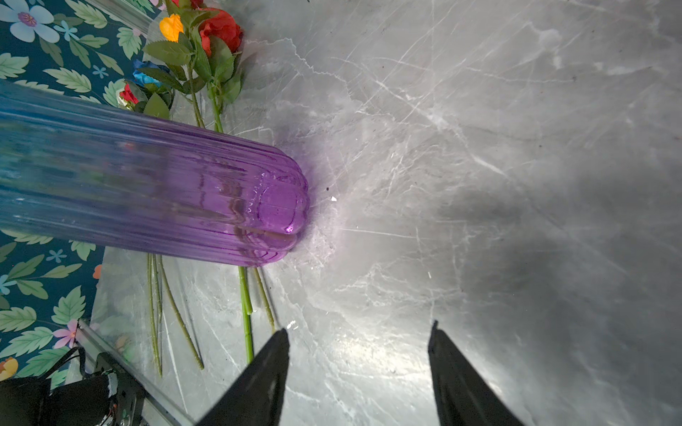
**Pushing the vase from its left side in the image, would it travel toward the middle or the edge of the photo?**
the middle

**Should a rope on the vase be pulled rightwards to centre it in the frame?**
yes

